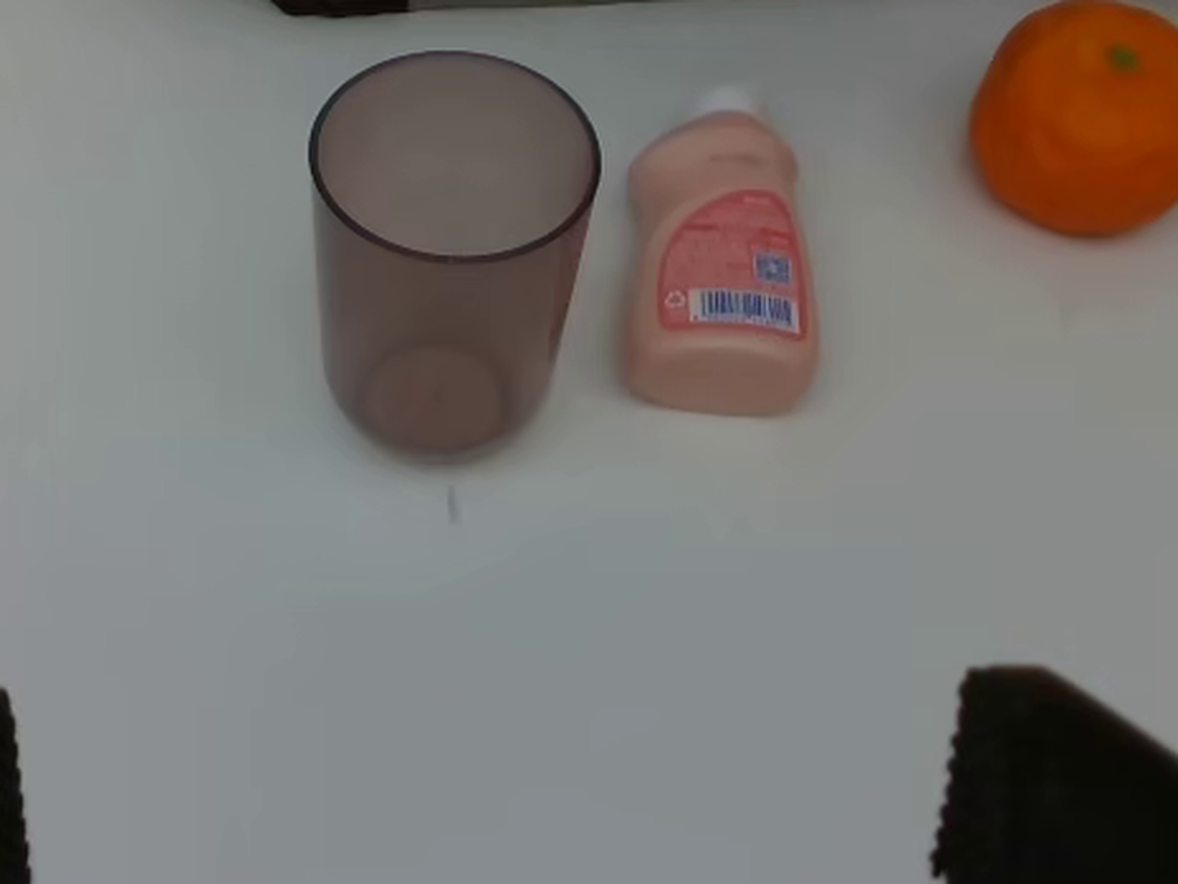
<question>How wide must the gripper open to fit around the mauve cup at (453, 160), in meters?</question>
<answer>0.062 meters</answer>
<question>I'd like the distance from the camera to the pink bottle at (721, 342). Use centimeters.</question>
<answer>41.4 centimeters</answer>
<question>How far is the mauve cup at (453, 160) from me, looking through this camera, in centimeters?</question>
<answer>37.6 centimeters</answer>
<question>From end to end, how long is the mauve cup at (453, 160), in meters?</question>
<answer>0.107 meters</answer>
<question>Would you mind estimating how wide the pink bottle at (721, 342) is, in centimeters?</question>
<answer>4.6 centimeters</answer>
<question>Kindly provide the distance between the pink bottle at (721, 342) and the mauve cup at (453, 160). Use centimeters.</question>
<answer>9.4 centimeters</answer>
